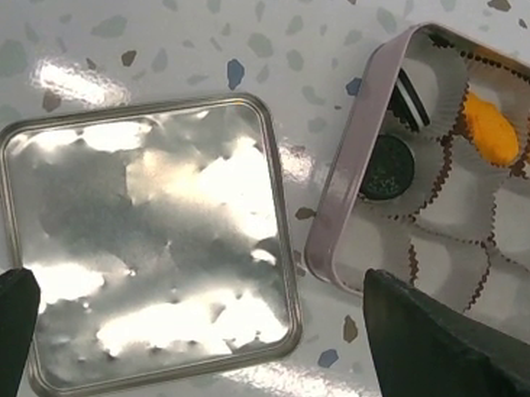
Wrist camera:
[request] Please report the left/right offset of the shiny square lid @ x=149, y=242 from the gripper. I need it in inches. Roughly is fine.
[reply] Left 2 in
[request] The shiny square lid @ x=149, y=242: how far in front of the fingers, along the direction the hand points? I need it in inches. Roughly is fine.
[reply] Approx. 6 in
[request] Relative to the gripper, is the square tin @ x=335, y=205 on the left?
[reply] Nope
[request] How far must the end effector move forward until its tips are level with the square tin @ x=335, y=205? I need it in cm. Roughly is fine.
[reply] Approx. 16 cm
